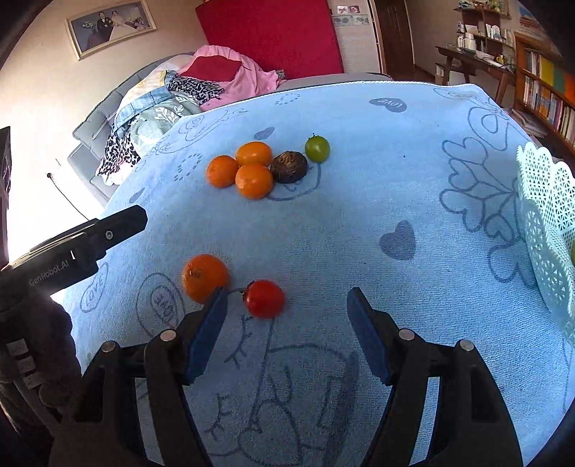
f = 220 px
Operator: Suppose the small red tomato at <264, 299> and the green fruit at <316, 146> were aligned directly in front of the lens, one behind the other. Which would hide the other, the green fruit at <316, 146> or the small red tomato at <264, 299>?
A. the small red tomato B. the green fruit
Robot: A
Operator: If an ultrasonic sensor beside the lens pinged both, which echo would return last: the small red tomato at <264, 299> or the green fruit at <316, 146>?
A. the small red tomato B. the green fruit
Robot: B
